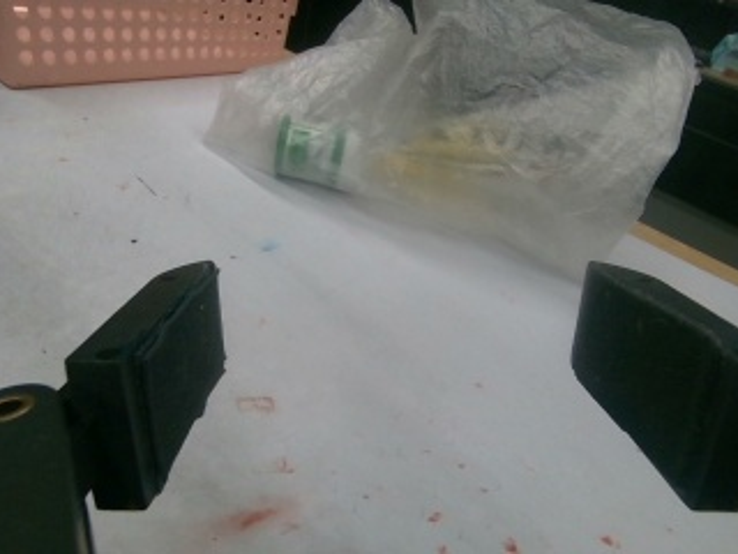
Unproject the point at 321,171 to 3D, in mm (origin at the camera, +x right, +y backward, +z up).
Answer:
(-31, -325, 68)

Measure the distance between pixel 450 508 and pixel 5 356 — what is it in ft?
0.549

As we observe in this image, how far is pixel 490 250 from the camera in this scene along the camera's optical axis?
0.330 m

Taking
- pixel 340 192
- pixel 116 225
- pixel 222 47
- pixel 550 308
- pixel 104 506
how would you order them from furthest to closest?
pixel 222 47 > pixel 340 192 > pixel 550 308 > pixel 116 225 > pixel 104 506

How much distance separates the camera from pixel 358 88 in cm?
34.6

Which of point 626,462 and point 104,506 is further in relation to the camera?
point 626,462

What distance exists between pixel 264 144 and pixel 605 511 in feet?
0.925

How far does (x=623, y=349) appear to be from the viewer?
8.7cm

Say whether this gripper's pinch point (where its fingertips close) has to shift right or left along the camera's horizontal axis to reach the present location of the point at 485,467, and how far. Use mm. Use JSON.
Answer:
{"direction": "right", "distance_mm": 38}

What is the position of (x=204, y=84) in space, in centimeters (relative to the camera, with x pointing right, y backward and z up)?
(-14.7, -44.3, 17.2)

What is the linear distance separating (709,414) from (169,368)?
0.078m

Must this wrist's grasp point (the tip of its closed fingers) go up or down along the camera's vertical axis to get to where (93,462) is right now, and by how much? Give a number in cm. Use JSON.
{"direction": "down", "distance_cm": 1.9}

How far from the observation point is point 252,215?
29.1 cm

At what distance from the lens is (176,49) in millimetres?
427

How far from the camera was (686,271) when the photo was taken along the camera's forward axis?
1.258 ft

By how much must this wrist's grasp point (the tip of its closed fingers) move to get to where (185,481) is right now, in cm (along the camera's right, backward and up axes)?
(-6.5, -4.5, -5.8)

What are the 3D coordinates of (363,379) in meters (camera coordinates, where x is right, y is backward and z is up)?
(-0.003, -0.212, -0.043)

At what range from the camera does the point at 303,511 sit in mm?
160

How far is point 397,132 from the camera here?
340mm

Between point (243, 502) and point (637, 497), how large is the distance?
6.05 inches

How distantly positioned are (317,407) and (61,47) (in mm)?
336

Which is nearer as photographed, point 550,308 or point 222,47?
point 550,308

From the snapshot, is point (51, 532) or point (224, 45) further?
point (224, 45)

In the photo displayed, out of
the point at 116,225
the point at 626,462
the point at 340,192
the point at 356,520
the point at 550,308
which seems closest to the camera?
the point at 356,520

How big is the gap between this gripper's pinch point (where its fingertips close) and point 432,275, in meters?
0.179

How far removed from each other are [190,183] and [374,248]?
0.119m

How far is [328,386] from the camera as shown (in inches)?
8.03
